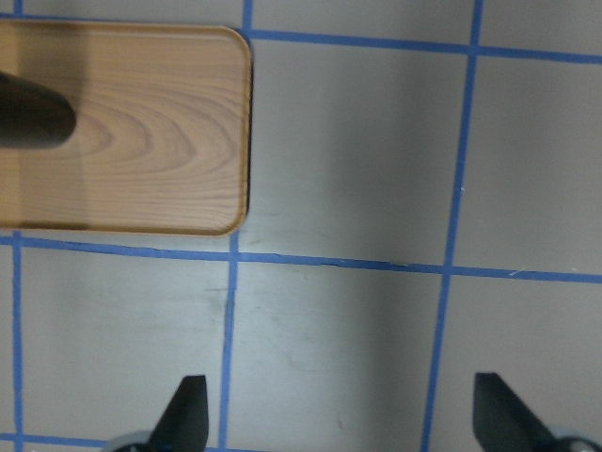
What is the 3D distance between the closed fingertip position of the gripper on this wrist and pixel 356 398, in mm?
384

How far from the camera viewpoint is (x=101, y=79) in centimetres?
46.2

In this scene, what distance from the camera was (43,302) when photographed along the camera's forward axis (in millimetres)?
495

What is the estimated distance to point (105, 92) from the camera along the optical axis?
0.464m

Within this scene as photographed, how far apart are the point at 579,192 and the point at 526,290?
124mm

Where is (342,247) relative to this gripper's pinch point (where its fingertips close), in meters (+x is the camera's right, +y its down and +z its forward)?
(0.031, -0.034, 0.328)

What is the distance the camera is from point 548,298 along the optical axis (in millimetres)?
498

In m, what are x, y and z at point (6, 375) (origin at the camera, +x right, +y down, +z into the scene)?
(-0.350, 0.176, 0.506)

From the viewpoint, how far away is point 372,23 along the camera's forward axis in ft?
1.507

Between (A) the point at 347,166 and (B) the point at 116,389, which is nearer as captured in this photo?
(A) the point at 347,166

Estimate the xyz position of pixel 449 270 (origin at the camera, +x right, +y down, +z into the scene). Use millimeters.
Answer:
(163, 52, 493)

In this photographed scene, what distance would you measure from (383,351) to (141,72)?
16.10 inches

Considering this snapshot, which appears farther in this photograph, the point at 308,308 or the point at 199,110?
the point at 308,308

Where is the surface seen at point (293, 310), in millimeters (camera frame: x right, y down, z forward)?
(-13, 97, 498)

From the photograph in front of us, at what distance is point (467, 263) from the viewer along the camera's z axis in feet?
1.615

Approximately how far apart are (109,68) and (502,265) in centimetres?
48.1

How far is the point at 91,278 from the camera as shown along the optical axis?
49.2 cm

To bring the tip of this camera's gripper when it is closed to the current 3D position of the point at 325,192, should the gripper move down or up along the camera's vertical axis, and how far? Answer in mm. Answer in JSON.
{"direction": "up", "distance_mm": 94}

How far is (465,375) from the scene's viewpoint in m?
0.510

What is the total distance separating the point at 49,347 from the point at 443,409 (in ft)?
1.530

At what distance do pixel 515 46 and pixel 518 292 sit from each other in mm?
270

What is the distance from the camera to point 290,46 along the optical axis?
46.1 cm

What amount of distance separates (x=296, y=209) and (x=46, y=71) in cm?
30.4

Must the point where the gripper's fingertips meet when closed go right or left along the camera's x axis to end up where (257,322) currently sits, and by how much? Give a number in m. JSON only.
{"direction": "left", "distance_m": 0.067}
